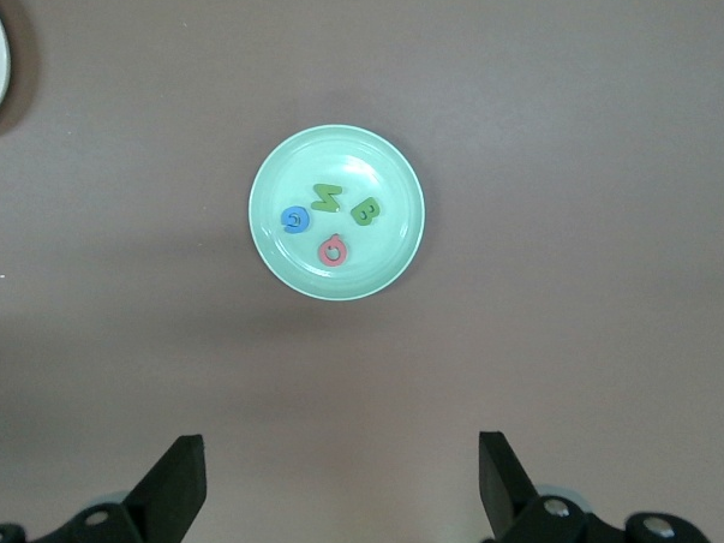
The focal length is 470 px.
1. Should you shift left or right to be lined up with the pale green plate at (382, 264)?
Options: right | left
right
2. In the wrist image, what vertical offset does the pale green plate at (382, 264) have from the end effector's pointing axis?
Options: up: 2.3 centimeters | down: 2.3 centimeters
up: 2.3 centimeters
3. Would a 58 centimeters advance of the TCP along its approach vector fall short of the pale green plate at (382, 264)?
Options: No | Yes
No
